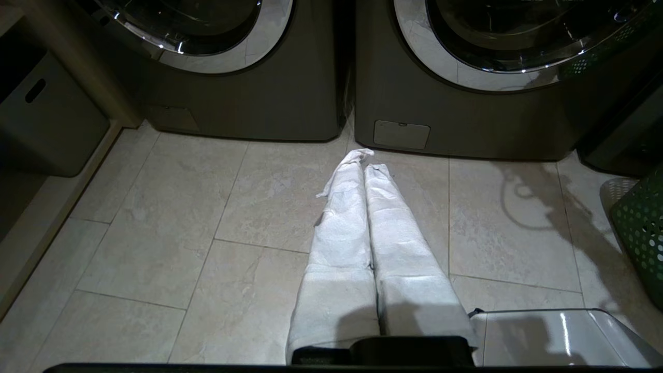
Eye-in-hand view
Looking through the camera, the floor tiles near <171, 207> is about 107.6 centimetres away.
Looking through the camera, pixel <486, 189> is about 103.6 centimetres away.
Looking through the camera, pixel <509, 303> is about 85.8 centimetres away.
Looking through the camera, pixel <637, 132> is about 88.7 centimetres away.
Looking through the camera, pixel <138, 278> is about 96.2 centimetres away.
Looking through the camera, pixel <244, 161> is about 115.5 centimetres away.
